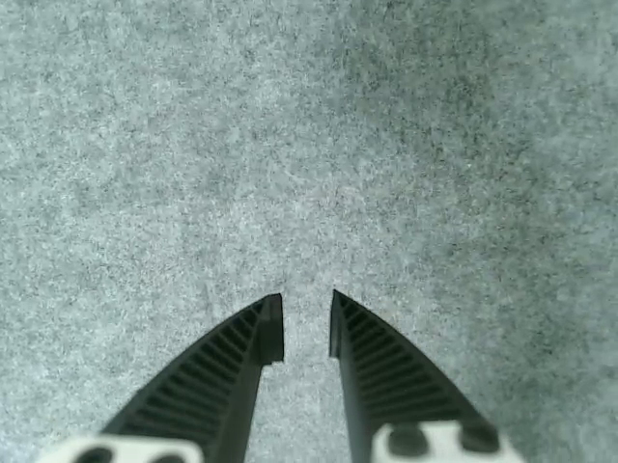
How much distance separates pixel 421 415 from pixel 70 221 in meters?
0.217

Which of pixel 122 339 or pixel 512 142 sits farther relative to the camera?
pixel 122 339

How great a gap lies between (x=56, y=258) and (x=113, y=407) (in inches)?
3.77

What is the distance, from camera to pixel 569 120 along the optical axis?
212 mm

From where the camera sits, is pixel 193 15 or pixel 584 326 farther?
pixel 584 326

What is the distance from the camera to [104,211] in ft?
0.765

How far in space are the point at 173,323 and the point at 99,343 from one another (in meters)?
0.046

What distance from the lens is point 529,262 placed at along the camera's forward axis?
229 millimetres

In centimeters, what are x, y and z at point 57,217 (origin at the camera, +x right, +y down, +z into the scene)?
(-13.4, -0.8, 23.5)

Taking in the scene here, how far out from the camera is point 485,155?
0.712 feet

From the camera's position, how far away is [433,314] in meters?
0.238

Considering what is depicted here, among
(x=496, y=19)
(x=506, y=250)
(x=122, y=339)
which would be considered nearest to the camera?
(x=496, y=19)

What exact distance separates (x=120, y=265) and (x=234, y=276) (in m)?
0.063

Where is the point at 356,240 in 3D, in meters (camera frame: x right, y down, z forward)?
(0.026, 0.004, 0.231)

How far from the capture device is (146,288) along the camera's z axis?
0.243 m

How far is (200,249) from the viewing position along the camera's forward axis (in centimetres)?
23.5

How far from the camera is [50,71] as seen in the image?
22.0cm

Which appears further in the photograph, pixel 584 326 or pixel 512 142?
pixel 584 326

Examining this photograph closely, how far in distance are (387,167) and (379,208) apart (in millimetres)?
22

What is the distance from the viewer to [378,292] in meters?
0.237

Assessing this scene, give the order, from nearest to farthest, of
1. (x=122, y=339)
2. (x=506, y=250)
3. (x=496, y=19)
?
1. (x=496, y=19)
2. (x=506, y=250)
3. (x=122, y=339)

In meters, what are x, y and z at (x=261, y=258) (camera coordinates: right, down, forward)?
(-0.025, 0.014, 0.235)

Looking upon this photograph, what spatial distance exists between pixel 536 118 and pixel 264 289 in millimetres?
163
